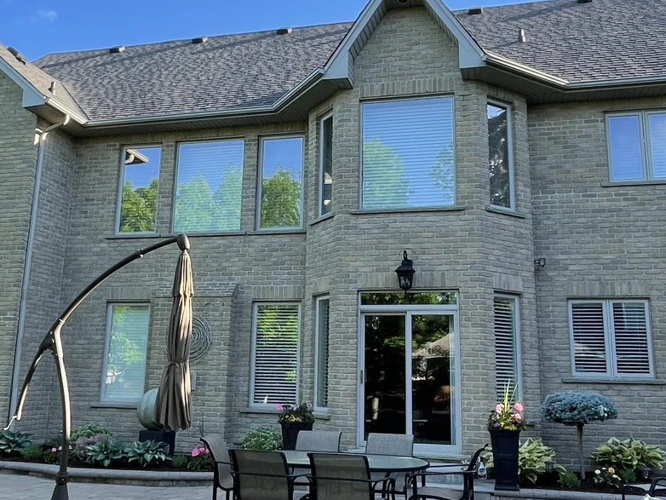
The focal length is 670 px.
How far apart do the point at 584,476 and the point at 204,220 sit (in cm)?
829

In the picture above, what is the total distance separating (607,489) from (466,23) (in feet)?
34.3

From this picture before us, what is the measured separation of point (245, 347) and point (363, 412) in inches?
117

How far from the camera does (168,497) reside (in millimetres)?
9461

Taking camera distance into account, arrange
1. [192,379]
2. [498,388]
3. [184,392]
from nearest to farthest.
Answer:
1. [184,392]
2. [498,388]
3. [192,379]

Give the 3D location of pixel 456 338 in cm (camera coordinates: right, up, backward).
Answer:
(198, -141, -1085)

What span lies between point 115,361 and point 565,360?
8.53 m

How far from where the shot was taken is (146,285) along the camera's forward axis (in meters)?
13.4

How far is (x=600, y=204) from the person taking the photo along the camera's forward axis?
38.4ft

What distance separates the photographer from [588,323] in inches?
454

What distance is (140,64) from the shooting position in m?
16.9

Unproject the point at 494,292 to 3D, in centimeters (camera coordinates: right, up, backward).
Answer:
(263, -68, -1097)

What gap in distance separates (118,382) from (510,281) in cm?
782

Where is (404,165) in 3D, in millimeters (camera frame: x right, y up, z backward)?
(1243, 1486, -11639)

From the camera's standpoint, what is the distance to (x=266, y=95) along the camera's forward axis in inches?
539

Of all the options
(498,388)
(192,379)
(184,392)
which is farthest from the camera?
(192,379)

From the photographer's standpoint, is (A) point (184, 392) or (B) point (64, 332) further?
(B) point (64, 332)

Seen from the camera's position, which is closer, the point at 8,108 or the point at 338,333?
the point at 338,333

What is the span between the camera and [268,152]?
44.9 feet

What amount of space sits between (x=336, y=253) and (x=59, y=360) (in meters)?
5.25

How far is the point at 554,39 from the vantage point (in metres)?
13.7

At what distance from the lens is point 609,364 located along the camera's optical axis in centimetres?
1128

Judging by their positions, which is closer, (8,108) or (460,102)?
(460,102)
